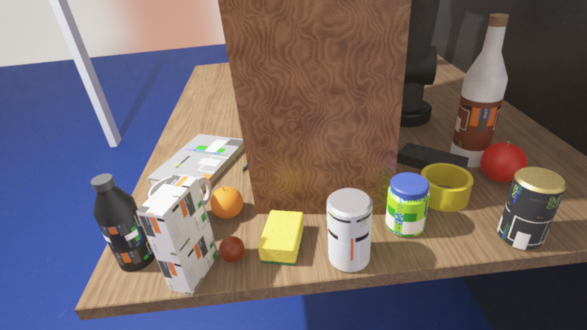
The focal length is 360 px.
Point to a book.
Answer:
(200, 159)

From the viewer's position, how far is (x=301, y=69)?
530 mm

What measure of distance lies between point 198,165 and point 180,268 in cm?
34.8

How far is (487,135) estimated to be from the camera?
28.71 inches

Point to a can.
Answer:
(530, 207)

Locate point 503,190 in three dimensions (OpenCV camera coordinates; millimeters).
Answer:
(410, 49, 699)

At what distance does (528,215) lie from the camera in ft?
1.752

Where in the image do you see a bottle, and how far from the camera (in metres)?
(481, 95), 0.685 metres

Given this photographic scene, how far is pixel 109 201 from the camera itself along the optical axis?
53.4 centimetres

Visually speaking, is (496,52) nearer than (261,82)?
No

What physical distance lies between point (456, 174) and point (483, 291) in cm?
79.5

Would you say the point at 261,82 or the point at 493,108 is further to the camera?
the point at 493,108

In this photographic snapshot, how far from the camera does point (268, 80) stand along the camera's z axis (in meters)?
0.545

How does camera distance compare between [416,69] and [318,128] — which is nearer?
[318,128]

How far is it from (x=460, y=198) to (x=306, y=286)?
321mm

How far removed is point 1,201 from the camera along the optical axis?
2118mm

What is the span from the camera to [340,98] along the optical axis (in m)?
0.549

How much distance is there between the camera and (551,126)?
0.859 metres

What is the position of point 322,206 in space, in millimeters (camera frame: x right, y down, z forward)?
(55, 78, 672)

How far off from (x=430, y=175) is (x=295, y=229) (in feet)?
1.005
